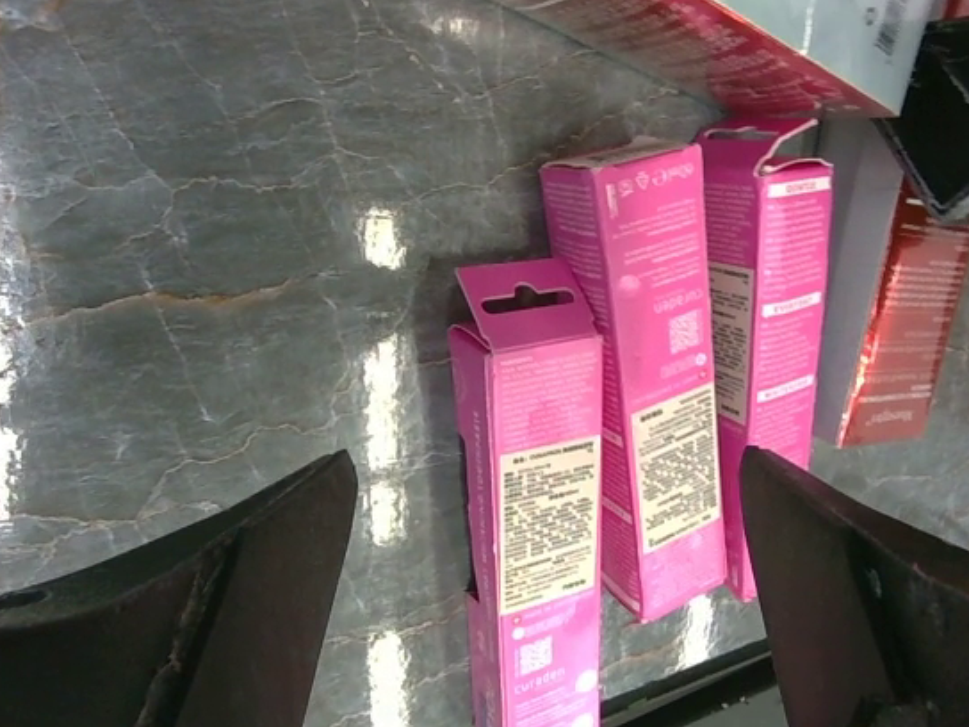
side shift to align with the box located at [624, 207]	21 mm to the right
tool tip to the box located at [624, 207] along axis	78 mm
